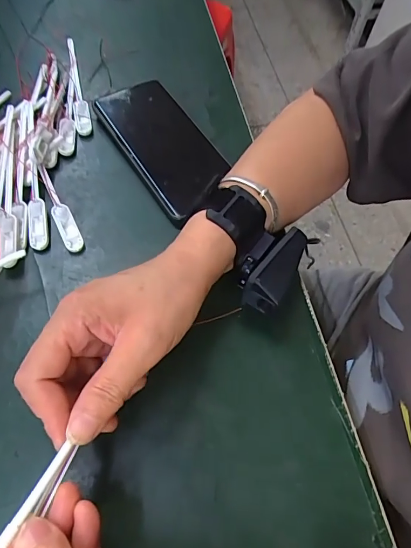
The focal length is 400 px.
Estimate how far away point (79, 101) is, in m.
0.409
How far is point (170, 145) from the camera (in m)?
0.364
